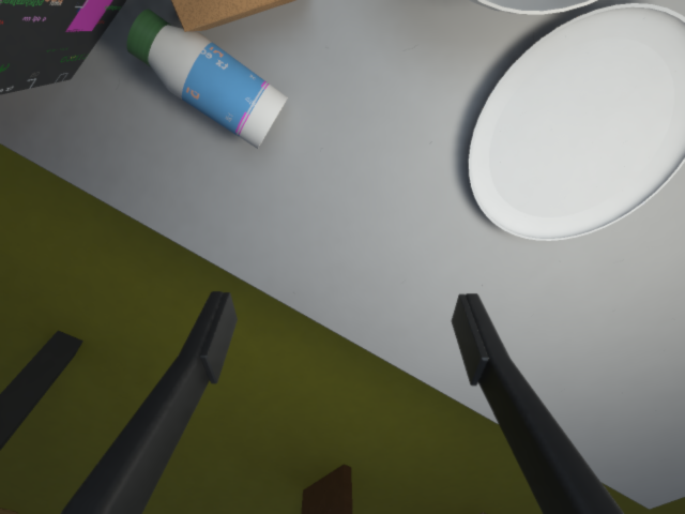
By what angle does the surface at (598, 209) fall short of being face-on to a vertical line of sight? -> Around 13°.
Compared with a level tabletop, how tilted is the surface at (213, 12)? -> Around 0°.
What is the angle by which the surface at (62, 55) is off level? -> Around 90°.
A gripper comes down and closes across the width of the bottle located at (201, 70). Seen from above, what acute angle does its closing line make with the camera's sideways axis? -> Around 53°.
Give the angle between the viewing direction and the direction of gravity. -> Around 34°.
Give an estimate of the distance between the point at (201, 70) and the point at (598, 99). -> Around 29 cm.
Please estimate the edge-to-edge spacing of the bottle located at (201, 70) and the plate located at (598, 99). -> Around 14 cm.
